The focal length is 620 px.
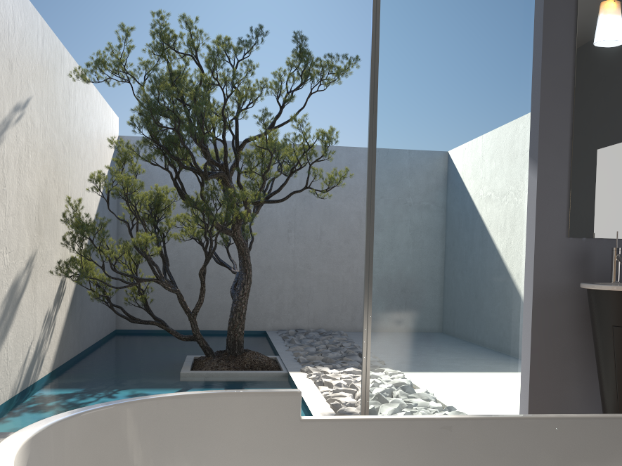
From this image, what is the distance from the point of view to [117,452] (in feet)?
4.55

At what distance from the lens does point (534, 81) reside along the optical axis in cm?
346

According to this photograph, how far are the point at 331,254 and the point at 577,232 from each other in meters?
6.00

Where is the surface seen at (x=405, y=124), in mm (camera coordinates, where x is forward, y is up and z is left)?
(3397, 577, -505)

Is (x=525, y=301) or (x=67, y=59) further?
(x=67, y=59)

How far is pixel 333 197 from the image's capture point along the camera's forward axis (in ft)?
30.5

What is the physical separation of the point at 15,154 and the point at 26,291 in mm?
1050

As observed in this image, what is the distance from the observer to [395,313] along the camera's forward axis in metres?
3.35

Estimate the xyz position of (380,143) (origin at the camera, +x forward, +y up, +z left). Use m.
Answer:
(3.37, 0.48, -0.37)

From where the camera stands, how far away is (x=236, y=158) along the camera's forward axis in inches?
224

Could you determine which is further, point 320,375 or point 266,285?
point 266,285

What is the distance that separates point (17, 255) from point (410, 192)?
3.00m

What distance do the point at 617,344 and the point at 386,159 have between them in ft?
4.77

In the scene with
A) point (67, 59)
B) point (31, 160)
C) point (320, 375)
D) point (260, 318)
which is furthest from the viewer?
point (260, 318)

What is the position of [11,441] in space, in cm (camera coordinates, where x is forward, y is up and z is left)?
(110, -38, 54)

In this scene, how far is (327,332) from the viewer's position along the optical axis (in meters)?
9.09

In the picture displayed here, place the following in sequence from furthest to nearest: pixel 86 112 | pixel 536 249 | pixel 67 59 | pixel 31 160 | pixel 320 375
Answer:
pixel 86 112
pixel 67 59
pixel 320 375
pixel 31 160
pixel 536 249

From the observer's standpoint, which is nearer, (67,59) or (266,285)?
(67,59)

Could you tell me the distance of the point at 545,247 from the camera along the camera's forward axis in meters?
3.36

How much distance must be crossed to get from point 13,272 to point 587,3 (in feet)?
13.4

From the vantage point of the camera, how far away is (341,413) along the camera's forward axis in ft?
13.4

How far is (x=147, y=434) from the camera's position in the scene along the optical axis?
57.1 inches

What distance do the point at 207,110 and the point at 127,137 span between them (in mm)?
4016
